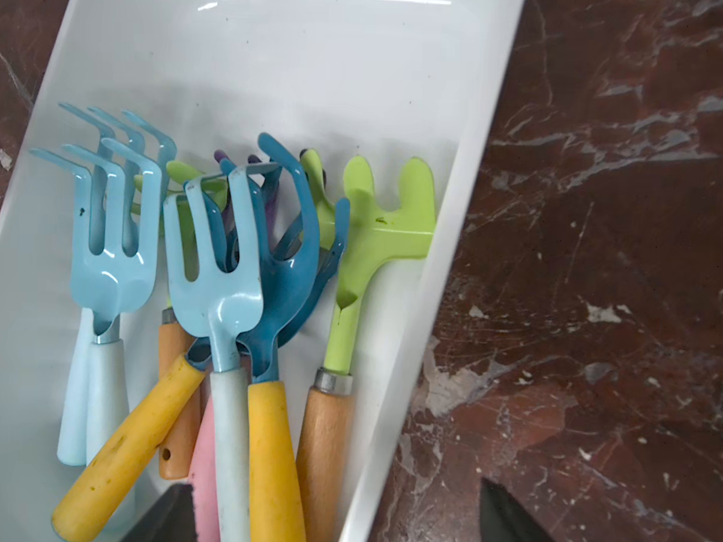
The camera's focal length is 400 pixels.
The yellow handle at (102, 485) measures 22 mm across.
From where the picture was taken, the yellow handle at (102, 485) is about 194 mm away.
